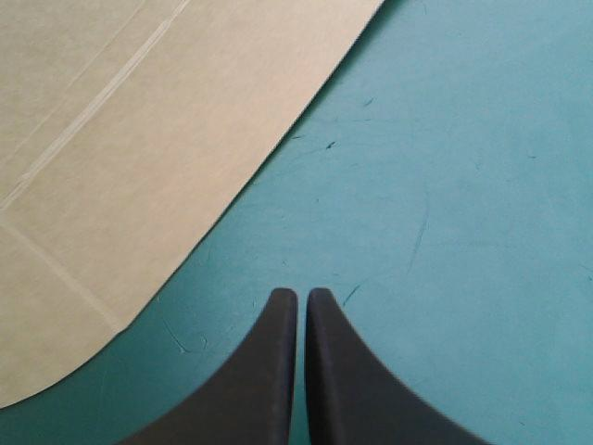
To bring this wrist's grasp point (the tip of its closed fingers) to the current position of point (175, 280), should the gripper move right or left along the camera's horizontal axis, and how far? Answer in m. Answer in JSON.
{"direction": "left", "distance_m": 0.059}

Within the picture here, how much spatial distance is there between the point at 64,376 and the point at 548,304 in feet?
0.721

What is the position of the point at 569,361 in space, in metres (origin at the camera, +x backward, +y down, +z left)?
(-0.199, 0.069, -0.118)

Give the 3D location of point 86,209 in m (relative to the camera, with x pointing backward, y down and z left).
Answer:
(-0.234, 0.005, 0.106)

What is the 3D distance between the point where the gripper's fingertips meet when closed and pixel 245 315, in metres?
0.096

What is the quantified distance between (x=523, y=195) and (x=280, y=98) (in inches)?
5.26

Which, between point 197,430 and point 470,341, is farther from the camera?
point 470,341

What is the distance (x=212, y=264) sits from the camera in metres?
0.222

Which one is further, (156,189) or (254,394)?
(156,189)

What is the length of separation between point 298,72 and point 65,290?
0.164 metres

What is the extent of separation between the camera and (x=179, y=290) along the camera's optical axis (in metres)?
0.218

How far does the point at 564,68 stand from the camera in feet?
0.825

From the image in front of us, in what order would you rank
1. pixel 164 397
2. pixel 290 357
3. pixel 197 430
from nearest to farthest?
1. pixel 197 430
2. pixel 290 357
3. pixel 164 397

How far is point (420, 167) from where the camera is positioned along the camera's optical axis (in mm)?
234

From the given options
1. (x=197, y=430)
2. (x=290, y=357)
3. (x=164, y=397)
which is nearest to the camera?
(x=197, y=430)

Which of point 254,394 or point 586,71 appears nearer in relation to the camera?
point 254,394

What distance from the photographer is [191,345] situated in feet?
0.686

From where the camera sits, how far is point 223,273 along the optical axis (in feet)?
0.722

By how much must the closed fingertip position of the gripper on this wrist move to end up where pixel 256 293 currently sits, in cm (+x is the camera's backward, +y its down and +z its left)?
(-9.3, 1.1, 2.0)

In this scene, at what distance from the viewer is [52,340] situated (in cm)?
21.2

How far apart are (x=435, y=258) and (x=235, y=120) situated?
0.125 meters

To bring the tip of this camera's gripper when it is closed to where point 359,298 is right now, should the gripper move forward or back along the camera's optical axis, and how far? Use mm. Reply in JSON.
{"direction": "forward", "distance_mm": 90}

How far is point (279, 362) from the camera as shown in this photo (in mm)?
83

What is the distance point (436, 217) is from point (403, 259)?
2.7 centimetres

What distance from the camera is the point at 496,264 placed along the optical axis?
8.46 inches

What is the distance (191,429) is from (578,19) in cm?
29.9

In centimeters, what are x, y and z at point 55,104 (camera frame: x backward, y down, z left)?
(-25.6, -5.3, 13.3)
